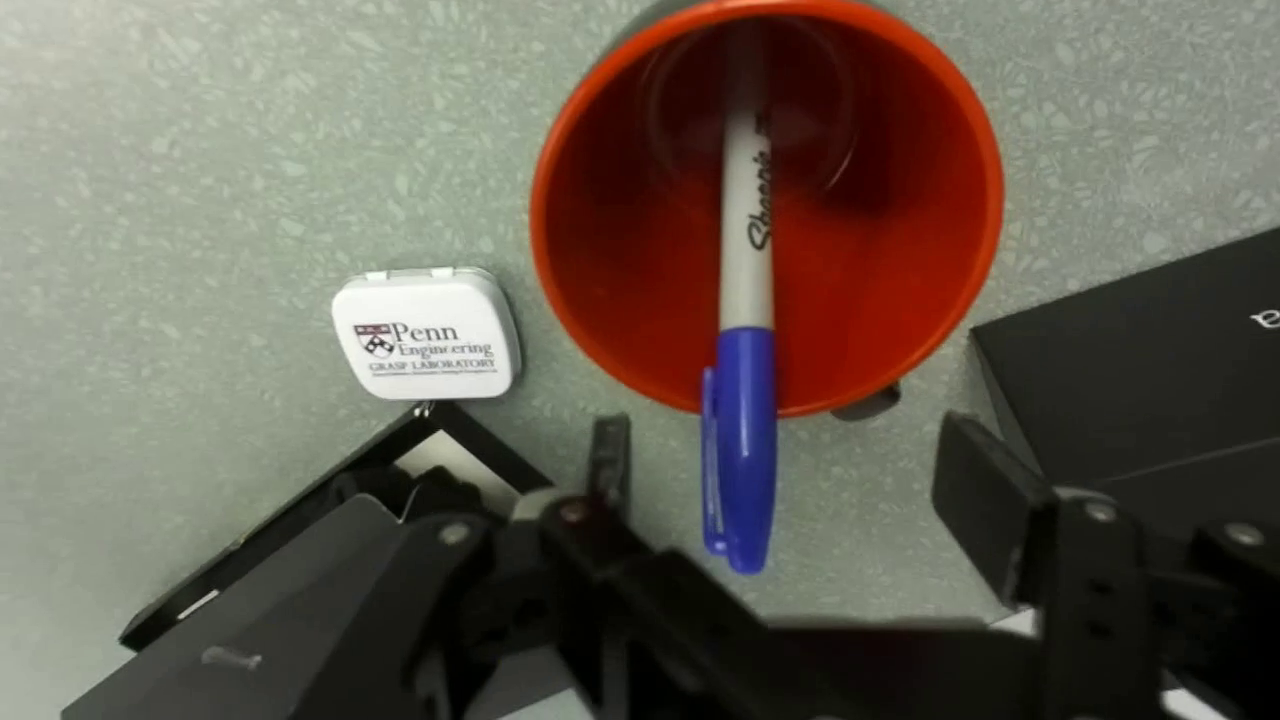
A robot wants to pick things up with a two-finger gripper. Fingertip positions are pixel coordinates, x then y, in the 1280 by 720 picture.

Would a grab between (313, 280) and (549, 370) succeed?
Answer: Yes

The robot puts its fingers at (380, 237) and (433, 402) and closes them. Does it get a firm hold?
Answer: No

